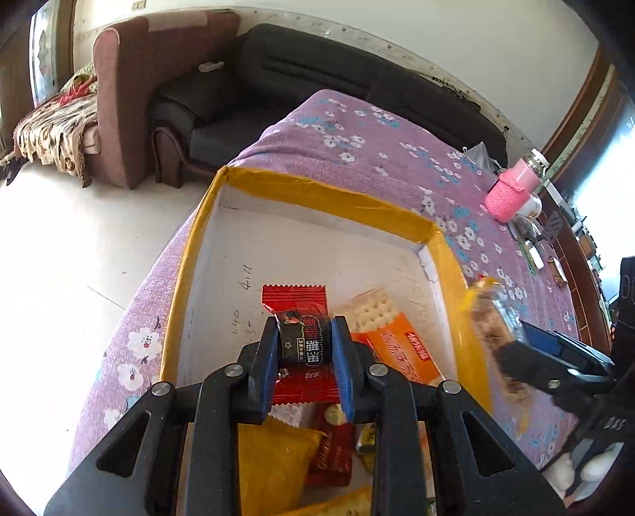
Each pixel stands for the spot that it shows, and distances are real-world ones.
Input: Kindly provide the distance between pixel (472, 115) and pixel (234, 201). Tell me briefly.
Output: Looks like 1611 mm.
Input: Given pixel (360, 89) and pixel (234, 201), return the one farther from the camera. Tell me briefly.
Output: I'd go with pixel (360, 89).
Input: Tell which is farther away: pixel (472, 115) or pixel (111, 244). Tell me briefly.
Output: Pixel (472, 115).
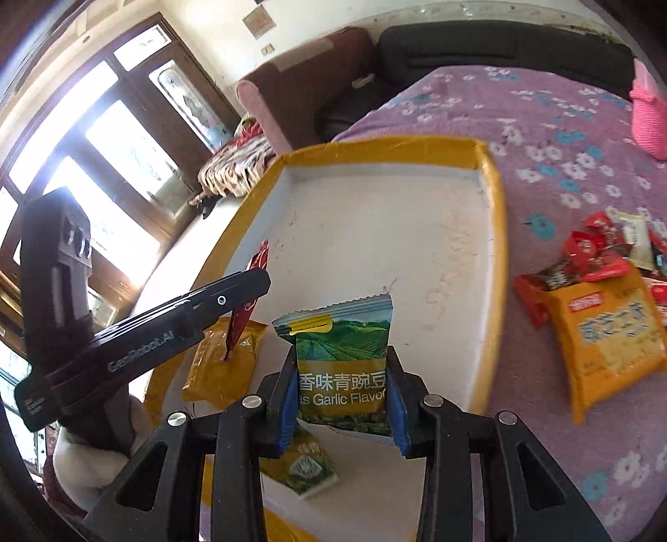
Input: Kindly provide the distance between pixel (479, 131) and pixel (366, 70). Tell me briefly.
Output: Looks like 1469 mm.
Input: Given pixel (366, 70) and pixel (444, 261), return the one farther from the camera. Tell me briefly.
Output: I'd go with pixel (366, 70).
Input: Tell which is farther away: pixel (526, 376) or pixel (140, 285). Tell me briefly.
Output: Pixel (140, 285).
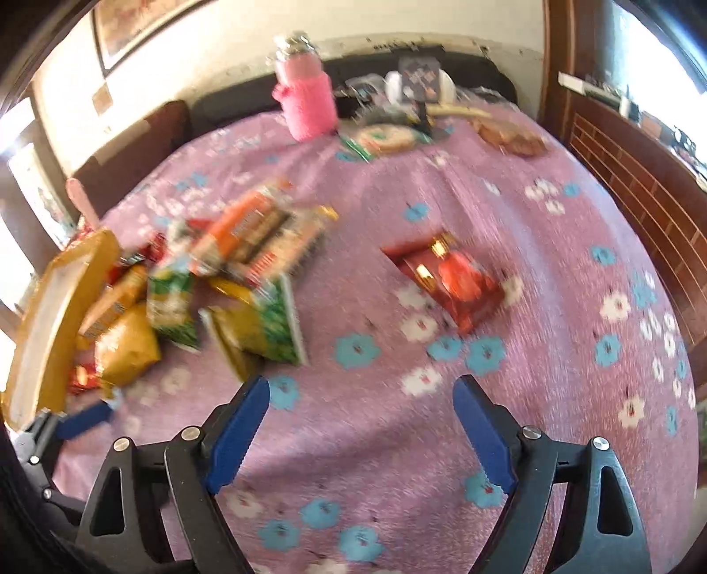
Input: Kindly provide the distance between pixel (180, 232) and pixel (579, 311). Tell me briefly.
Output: Looks like 358 mm.
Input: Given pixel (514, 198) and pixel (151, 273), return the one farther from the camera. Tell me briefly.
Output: I'd go with pixel (514, 198).
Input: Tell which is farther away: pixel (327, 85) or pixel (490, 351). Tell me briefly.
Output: Pixel (327, 85).
